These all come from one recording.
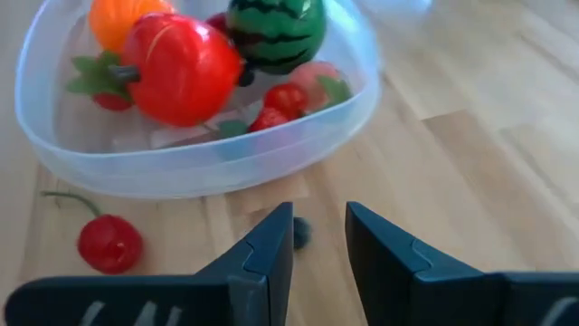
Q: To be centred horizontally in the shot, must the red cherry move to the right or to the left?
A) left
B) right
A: B
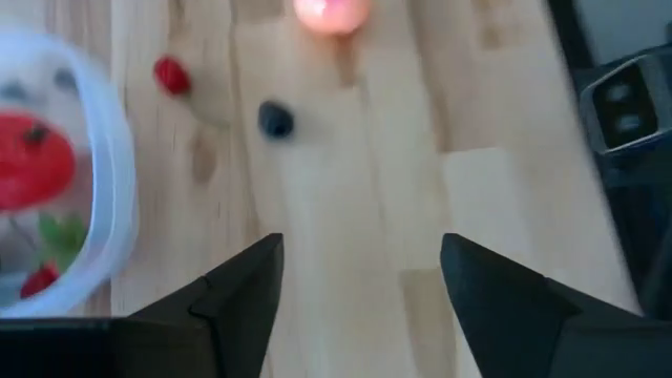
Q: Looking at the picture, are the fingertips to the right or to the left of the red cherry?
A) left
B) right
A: B
